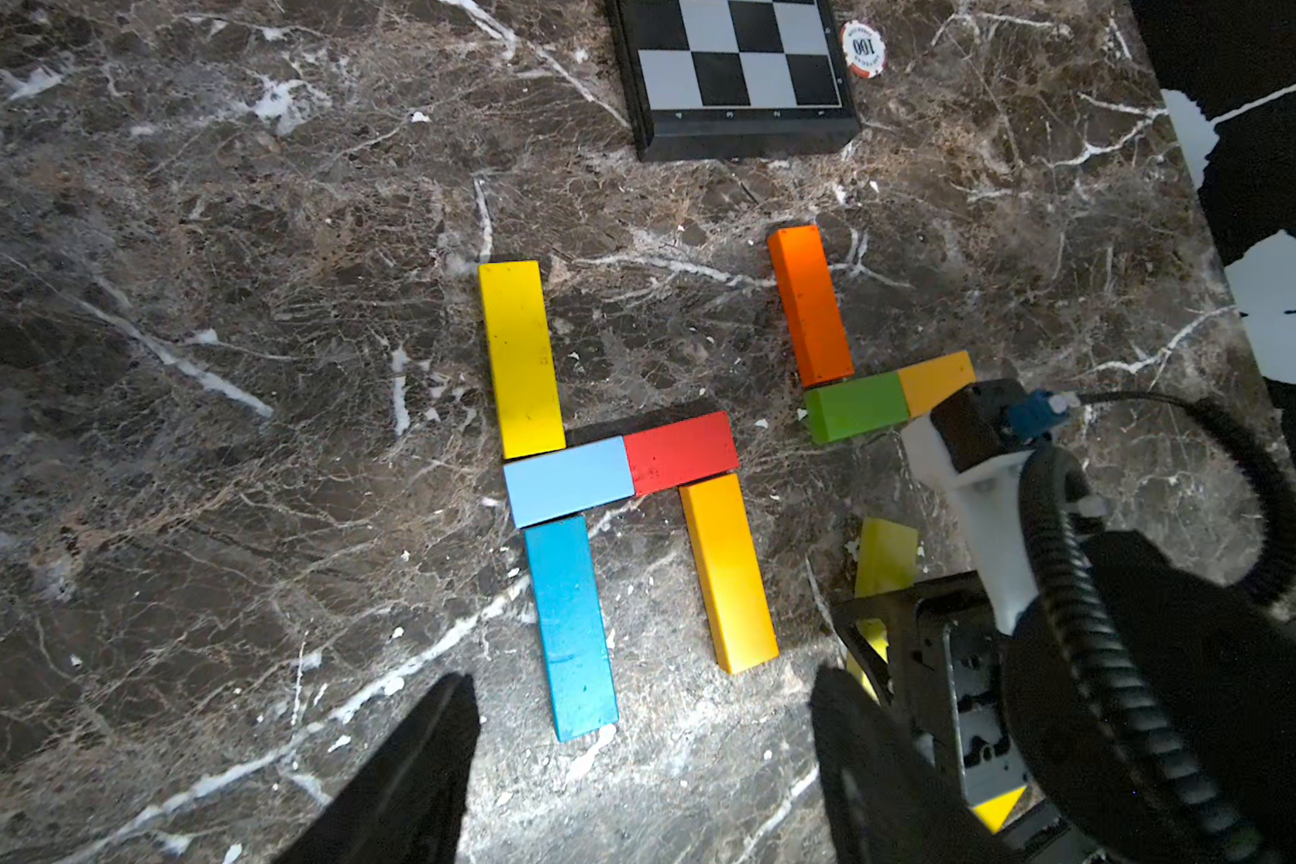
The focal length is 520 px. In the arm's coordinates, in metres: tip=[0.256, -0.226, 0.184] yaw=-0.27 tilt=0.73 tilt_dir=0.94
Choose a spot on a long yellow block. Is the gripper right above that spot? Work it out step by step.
Long yellow block: at (734, 596)
Where the gripper would land: (535, 584)
Error right in the picture ≈ 0.101 m
Error up in the picture ≈ -0.010 m
Picture right, in the arm's axes = (cos(yaw), sin(yaw)) = (cos(-0.27), sin(-0.27)) = (0.964, -0.267)
Picture up, in the arm's axes = (-sin(yaw), cos(yaw)) = (0.267, 0.964)
Move = error right · picture right + error up · picture up = 0.101 · (0.964, -0.267) + (-0.010) · (0.267, 0.964) = (0.095, -0.037) m
Goal = tip + move = (0.256, -0.226) + (0.095, -0.037) = (0.351, -0.263) m
Length of the move = √(0.095² + (-0.037)²) = 0.102 m
Lined up (within 0.02 m)? 0.102 ≥ 0.02, so no
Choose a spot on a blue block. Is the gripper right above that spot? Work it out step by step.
Blue block: at (568, 612)
Where the gripper would land: (535, 584)
Error right in the picture ≈ 0.016 m
Error up in the picture ≈ -0.013 m
Picture right, in the arm's axes = (cos(yaw), sin(yaw)) = (cos(-0.27), sin(-0.27)) = (0.964, -0.267)
Picture up, in the arm's axes = (-sin(yaw), cos(yaw)) = (0.267, 0.964)
Move = error right · picture right + error up · picture up = 0.016 · (0.964, -0.267) + (-0.013) · (0.267, 0.964) = (0.012, -0.017) m
Goal = tip + move = (0.256, -0.226) + (0.012, -0.017) = (0.268, -0.243) m
Length of the move = √(0.012² + (-0.017)²) = 0.021 m
Lined up (within 0.02 m)? 0.021 ≥ 0.02, so no
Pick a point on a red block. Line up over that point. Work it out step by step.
Red block: at (677, 454)
Where the gripper would land: (535, 584)
Error right in the picture ≈ 0.070 m
Error up in the picture ≈ 0.057 m
Picture right, in the arm's axes = (cos(yaw), sin(yaw)) = (cos(-0.27), sin(-0.27)) = (0.964, -0.267)
Picture up, in the arm's axes = (-sin(yaw), cos(yaw)) = (0.267, 0.964)
Move = error right · picture right + error up · picture up = 0.070 · (0.964, -0.267) + 0.057 · (0.267, 0.964) = (0.083, 0.036) m
Goal = tip + move = (0.256, -0.226) + (0.083, 0.036) = (0.339, -0.190) m
Length of the move = √(0.083² + 0.036²) = 0.090 m
Lined up to begin with (within 0.02 m)? 0.090 ≥ 0.02, so no
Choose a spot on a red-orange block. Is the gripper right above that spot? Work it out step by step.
Red-orange block: at (806, 289)
Where the gripper would land: (535, 584)
Error right in the picture ≈ 0.154 m
Error up in the picture ≈ 0.152 m
Picture right, in the arm's axes = (cos(yaw), sin(yaw)) = (cos(-0.27), sin(-0.27)) = (0.964, -0.267)
Picture up, in the arm's axes = (-sin(yaw), cos(yaw)) = (0.267, 0.964)
Move = error right · picture right + error up · picture up = 0.154 · (0.964, -0.267) + 0.152 · (0.267, 0.964) = (0.189, 0.105) m
Goal = tip + move = (0.256, -0.226) + (0.189, 0.105) = (0.445, -0.121) m
Length of the move = √(0.189² + 0.105²) = 0.216 m
Lined up (within 0.02 m)? 0.216 ≥ 0.02, so no
